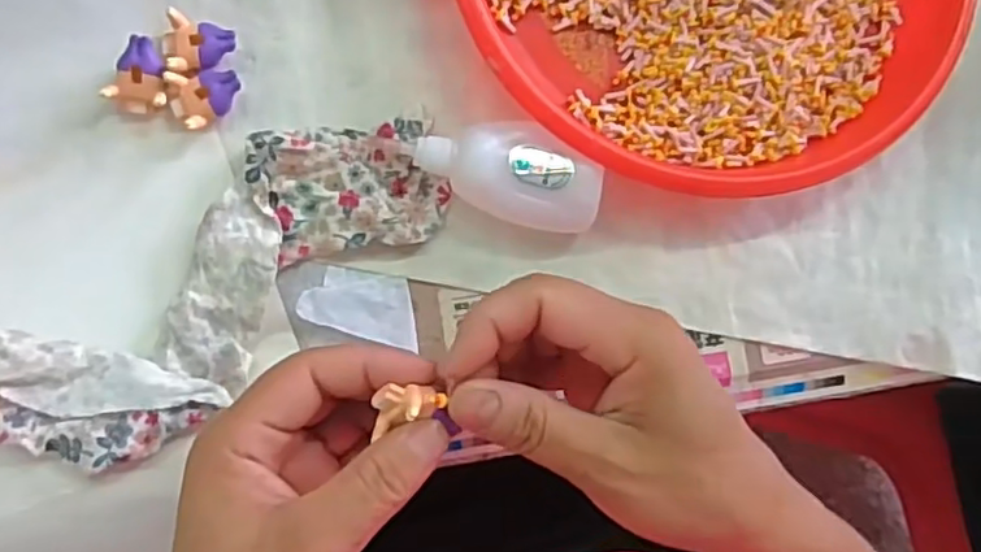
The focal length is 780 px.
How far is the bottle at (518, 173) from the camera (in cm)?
33.8
